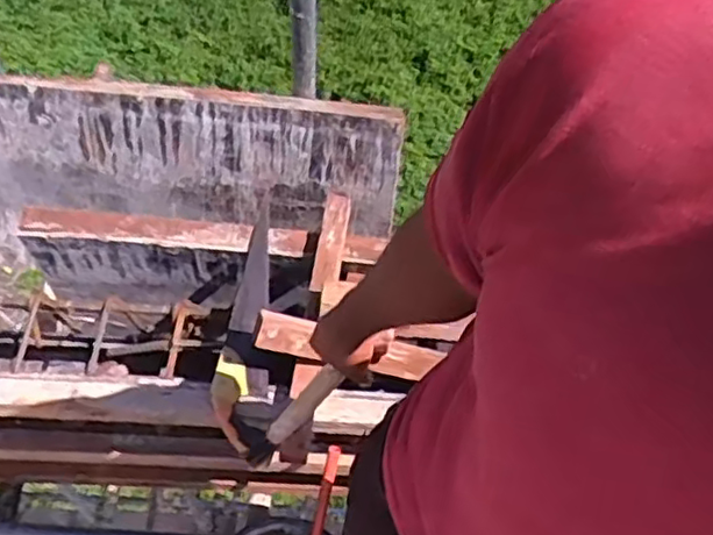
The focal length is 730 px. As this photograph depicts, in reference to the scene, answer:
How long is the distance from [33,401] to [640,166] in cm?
112.7

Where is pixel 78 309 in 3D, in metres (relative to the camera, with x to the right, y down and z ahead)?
(-0.501, 0.076, 1.330)

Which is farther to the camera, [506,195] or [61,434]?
[61,434]

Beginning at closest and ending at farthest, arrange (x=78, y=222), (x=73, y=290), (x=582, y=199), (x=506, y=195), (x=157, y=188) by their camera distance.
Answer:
1. (x=582, y=199)
2. (x=506, y=195)
3. (x=78, y=222)
4. (x=73, y=290)
5. (x=157, y=188)

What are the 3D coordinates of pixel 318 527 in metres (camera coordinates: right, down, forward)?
(-0.069, 0.470, 1.330)

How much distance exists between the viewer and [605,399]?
0.237m

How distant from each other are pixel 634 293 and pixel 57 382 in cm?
110.6

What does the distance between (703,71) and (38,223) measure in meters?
1.260

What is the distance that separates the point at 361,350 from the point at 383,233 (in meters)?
0.925

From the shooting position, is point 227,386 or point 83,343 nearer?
point 227,386

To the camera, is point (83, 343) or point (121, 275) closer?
point (121, 275)

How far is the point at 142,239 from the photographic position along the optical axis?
4.219ft

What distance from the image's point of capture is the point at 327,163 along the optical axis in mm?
1579

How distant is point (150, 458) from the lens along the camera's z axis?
4.499 ft

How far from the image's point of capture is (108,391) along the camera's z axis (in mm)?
1163

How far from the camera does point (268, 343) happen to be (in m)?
1.089

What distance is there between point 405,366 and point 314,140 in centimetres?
59.2

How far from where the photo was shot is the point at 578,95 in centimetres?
22.2

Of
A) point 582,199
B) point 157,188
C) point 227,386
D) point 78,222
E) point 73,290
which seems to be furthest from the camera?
point 157,188

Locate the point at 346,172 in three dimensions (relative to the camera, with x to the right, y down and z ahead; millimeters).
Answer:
(-23, -206, 1595)

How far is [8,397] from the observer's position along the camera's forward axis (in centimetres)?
113.9

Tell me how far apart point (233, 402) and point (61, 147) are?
29.85 inches

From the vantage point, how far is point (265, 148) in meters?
1.548
